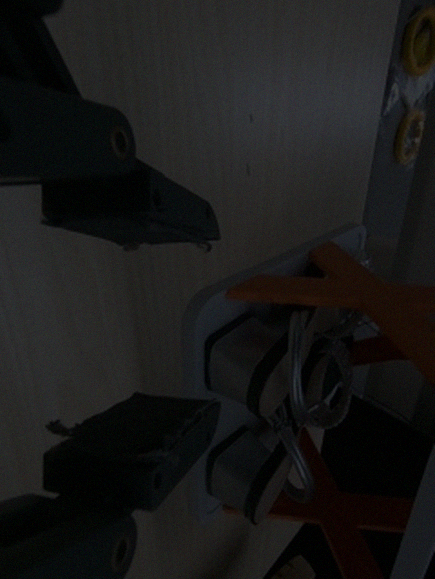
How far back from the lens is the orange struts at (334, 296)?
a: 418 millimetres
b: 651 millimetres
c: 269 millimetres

c

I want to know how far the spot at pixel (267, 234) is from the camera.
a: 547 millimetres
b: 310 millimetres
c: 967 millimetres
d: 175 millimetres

b

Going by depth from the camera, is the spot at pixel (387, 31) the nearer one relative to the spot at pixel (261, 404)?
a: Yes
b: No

b

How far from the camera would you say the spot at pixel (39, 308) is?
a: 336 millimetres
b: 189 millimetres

b

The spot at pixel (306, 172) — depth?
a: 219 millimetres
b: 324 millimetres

b

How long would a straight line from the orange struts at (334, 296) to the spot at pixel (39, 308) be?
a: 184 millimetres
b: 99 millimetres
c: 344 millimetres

a

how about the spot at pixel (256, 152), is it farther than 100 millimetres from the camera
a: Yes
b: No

a

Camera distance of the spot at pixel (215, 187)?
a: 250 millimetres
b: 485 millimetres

a

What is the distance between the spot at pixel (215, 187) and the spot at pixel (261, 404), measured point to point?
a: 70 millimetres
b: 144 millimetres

b

